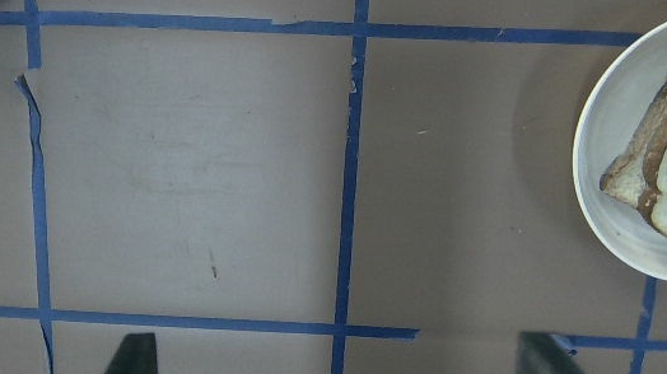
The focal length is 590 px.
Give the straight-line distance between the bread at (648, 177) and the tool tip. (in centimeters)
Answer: 35.2 centimetres
